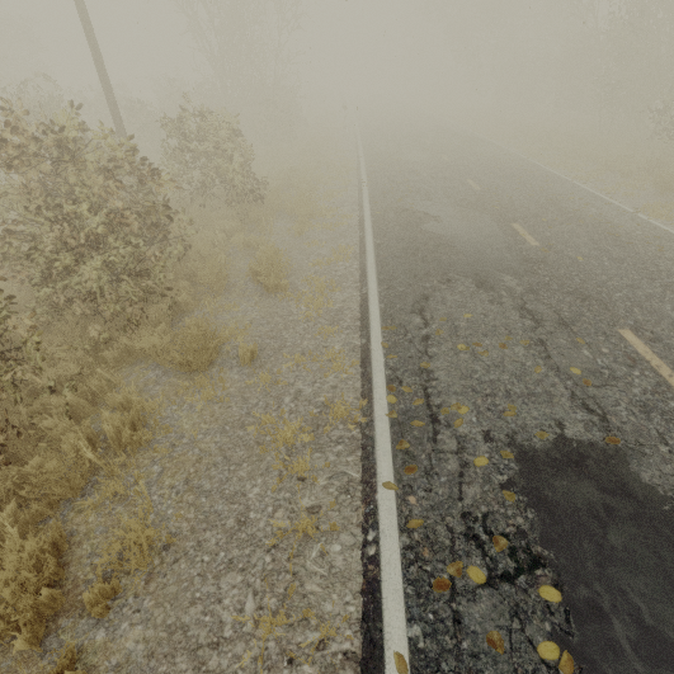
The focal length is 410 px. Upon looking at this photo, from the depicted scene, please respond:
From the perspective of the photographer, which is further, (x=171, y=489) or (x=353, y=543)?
(x=171, y=489)

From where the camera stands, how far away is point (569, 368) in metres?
5.23

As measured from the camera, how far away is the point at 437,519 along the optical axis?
3666 millimetres

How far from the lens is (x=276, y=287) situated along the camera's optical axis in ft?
26.5

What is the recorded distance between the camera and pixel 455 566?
329 centimetres

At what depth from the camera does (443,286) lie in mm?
7468

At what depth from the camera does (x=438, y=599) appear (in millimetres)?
3120

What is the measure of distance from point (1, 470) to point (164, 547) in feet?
6.70

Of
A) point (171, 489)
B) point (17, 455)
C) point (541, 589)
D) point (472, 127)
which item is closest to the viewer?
point (541, 589)

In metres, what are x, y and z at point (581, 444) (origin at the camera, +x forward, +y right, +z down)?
(4.19, 2.57, 1.13)

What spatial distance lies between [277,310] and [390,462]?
13.3ft

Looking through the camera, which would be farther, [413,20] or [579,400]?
[413,20]

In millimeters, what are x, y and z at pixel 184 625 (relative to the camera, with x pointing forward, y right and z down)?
(3247, -1201, 2279)

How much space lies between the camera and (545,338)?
5.83 meters

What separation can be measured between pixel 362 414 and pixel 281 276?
4238mm

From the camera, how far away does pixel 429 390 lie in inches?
202

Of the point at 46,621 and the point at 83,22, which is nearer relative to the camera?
the point at 46,621

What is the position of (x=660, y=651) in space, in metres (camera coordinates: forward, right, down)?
(2.70, 2.20, 2.14)

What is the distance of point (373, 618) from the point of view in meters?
3.10

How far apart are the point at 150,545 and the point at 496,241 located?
8.56 m

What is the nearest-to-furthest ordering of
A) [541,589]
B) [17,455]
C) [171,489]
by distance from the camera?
[541,589] → [171,489] → [17,455]

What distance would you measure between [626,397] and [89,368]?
22.8 ft

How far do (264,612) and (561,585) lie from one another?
2349mm
